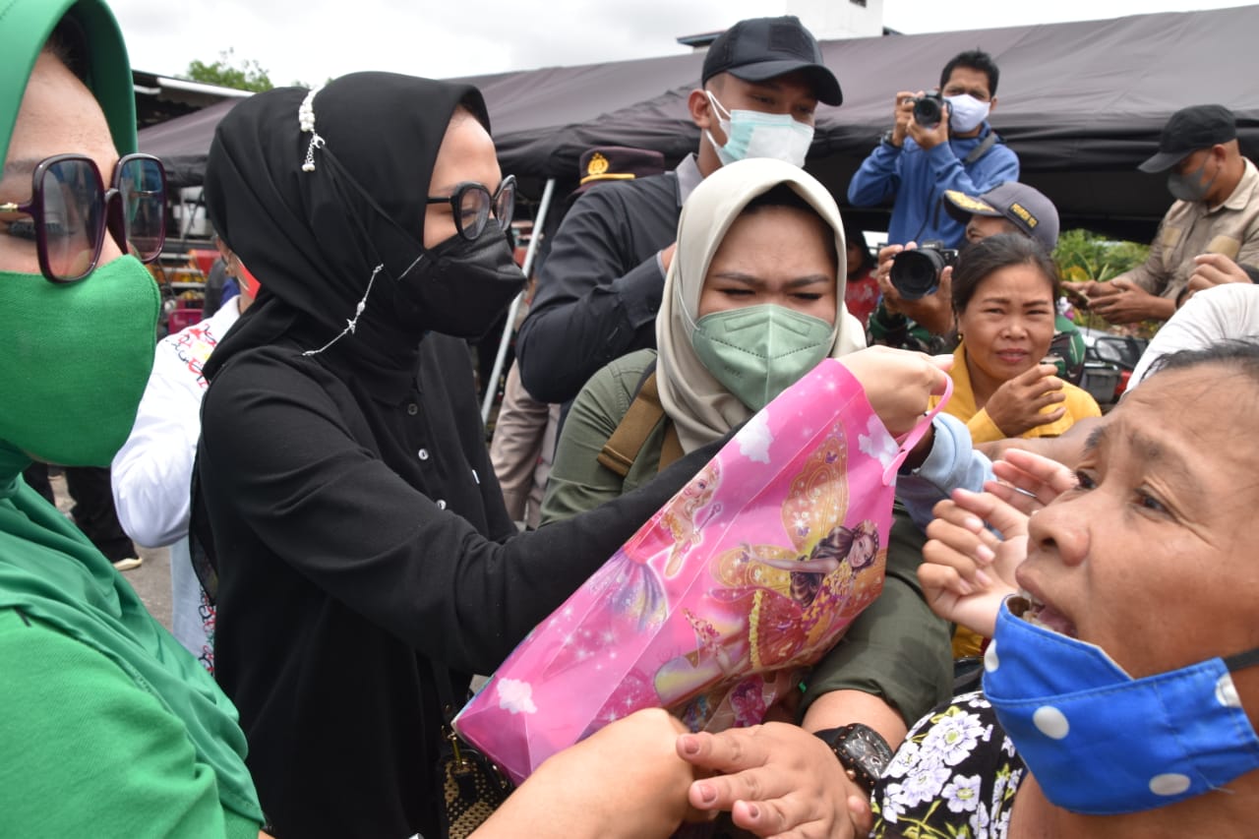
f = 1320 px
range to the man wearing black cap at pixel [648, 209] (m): 1.95
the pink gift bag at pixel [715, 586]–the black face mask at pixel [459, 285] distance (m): 0.43
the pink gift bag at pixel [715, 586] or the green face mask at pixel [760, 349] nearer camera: pink gift bag
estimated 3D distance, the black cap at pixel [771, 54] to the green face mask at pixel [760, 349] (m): 0.85
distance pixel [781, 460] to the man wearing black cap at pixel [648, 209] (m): 0.94
